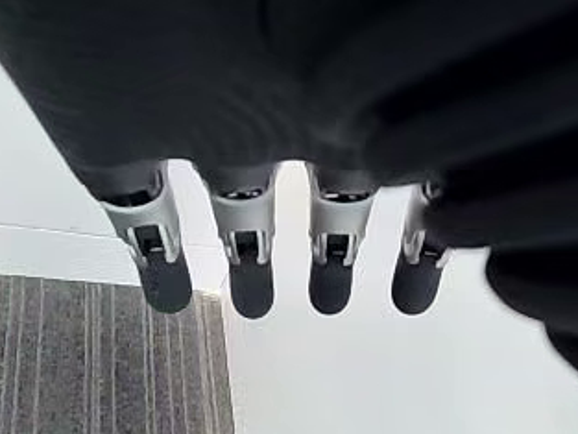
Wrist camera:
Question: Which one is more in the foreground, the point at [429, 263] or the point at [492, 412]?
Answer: the point at [429, 263]

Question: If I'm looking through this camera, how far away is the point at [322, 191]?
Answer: 0.132m

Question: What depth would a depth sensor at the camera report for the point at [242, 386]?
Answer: 0.630m

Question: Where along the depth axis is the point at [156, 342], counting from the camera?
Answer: 0.660m

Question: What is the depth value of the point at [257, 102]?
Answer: 0.070m

